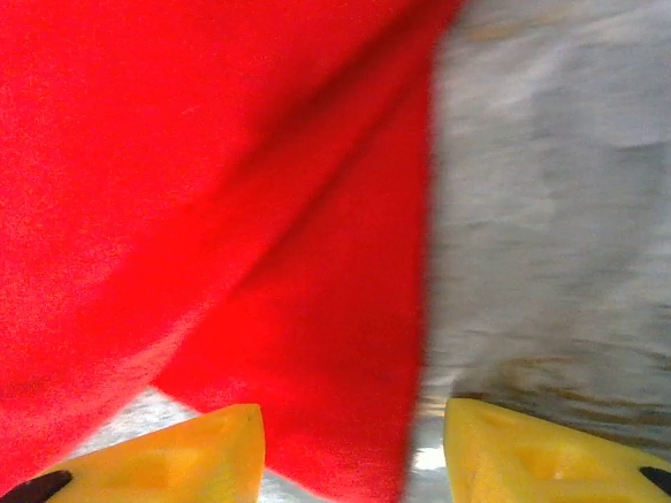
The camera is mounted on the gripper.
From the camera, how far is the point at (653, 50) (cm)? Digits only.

6.3

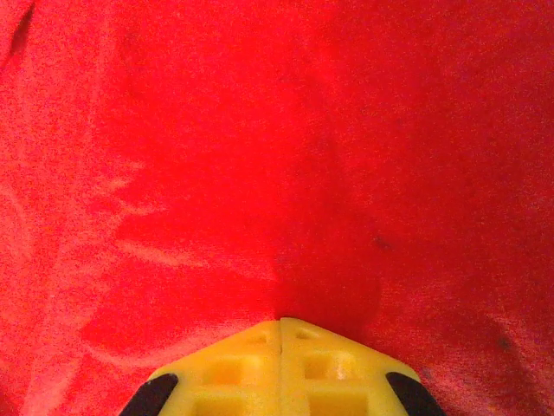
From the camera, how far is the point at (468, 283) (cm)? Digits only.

6.7

